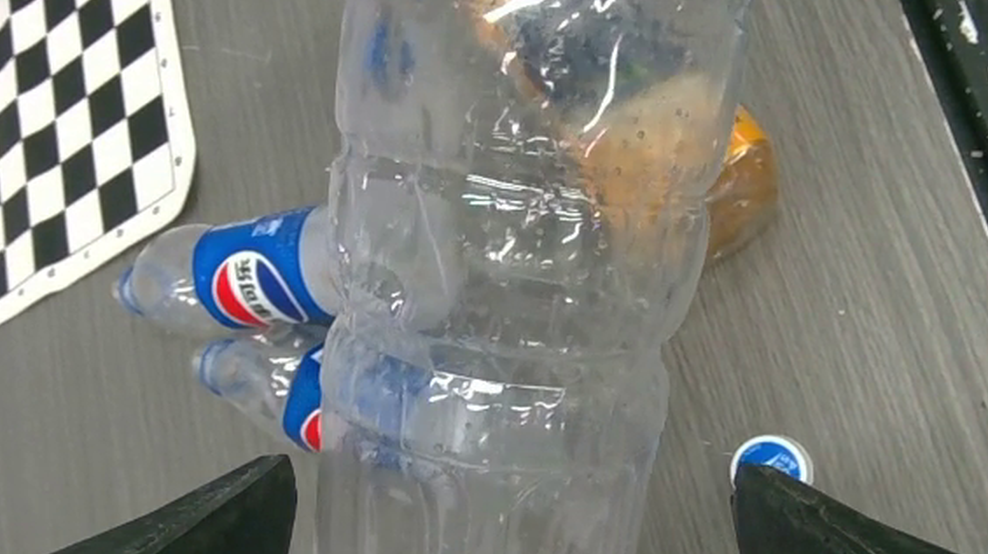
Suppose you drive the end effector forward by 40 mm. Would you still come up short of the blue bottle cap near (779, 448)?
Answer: Yep
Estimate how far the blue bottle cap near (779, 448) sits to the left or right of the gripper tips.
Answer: Best guess: 10.6 cm right.
